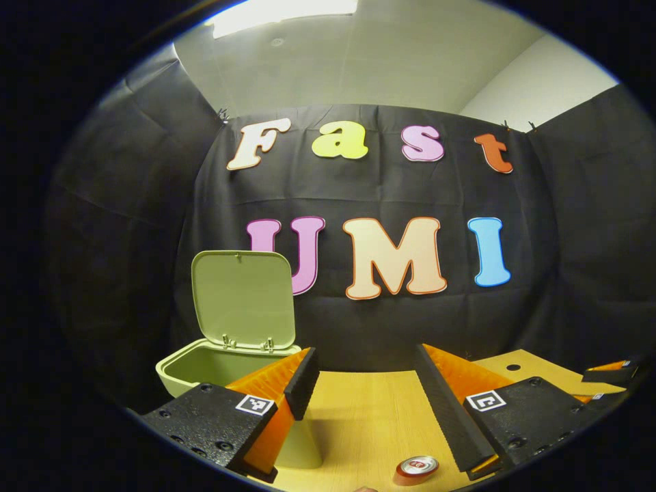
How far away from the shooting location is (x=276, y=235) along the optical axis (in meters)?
0.771

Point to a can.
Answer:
[416, 467]

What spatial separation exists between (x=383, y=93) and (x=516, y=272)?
2.085 m

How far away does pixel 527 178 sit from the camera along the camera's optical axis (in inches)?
24.42

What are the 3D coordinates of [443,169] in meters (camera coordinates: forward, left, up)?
(0.707, -0.430, 0.340)

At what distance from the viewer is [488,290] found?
60.1 centimetres

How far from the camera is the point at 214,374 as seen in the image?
1.052ft

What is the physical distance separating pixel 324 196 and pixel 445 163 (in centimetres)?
49.3

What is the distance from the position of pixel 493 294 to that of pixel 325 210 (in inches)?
27.40

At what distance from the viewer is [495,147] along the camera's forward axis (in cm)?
67.1

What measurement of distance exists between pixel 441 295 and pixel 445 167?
554 millimetres

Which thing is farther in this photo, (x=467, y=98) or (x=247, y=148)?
(x=467, y=98)

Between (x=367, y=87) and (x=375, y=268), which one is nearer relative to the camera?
(x=375, y=268)

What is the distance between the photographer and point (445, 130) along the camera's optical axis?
72.4 centimetres

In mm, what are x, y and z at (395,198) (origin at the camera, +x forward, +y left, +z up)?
(724, -232, 192)

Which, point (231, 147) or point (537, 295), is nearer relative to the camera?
point (537, 295)

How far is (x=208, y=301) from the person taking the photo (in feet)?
1.135

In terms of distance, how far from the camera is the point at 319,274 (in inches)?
28.66
